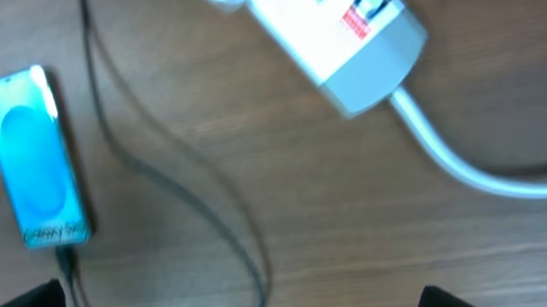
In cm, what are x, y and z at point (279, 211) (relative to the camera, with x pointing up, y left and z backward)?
(-4.4, -0.4, -27.5)

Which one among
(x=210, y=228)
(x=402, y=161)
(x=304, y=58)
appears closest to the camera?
(x=304, y=58)

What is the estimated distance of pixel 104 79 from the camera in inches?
10.87

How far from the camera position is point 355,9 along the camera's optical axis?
0.227 meters

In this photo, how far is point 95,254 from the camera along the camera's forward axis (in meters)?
0.299

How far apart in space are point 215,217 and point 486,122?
19.9 centimetres

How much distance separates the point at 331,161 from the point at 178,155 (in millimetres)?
115

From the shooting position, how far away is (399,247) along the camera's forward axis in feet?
0.883

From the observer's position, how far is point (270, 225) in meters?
0.278

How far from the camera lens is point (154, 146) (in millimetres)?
279

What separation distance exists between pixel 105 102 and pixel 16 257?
17.3cm

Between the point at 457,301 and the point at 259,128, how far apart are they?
19.8 centimetres

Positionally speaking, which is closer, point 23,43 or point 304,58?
point 304,58

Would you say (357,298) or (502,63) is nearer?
(502,63)

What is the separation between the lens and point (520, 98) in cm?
24.7

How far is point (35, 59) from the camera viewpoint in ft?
0.919

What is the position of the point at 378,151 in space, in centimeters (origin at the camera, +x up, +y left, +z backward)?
(0.1, -7.2, -26.1)

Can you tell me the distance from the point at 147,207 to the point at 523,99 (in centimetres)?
27.4

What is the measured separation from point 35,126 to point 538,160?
0.364 metres

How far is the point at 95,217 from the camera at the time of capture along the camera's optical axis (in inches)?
11.57

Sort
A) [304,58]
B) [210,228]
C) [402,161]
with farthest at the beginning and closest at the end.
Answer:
[210,228]
[402,161]
[304,58]

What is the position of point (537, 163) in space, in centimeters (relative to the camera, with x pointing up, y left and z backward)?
(-0.7, -17.0, -25.2)

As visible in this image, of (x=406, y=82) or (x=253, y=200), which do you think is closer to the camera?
(x=406, y=82)
